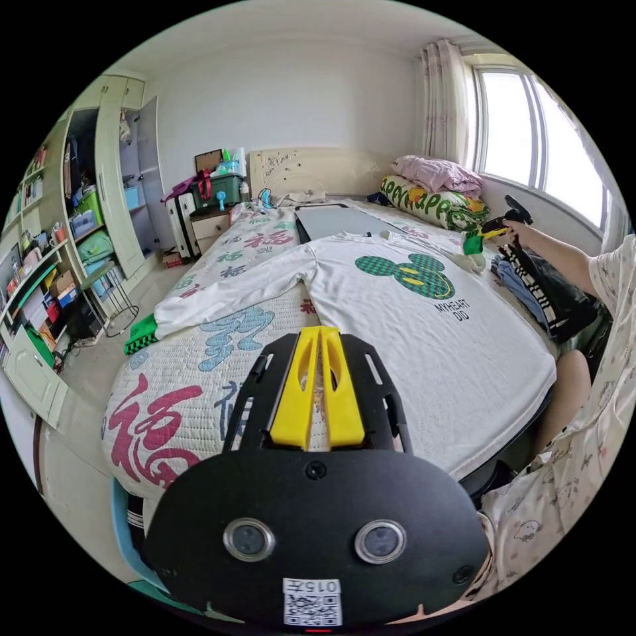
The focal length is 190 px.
Point 303,248 is at a depth of 87.8 centimetres.
The distance between the lens and point 328,286 is 63.3 centimetres.
Subtracting the depth of point 287,222 from that of point 263,181 gives 103.1 centimetres.
Out of point 435,359 and point 474,321, the one further from the camera is point 474,321.
The camera is separated from point 289,281 by 66.1 centimetres.
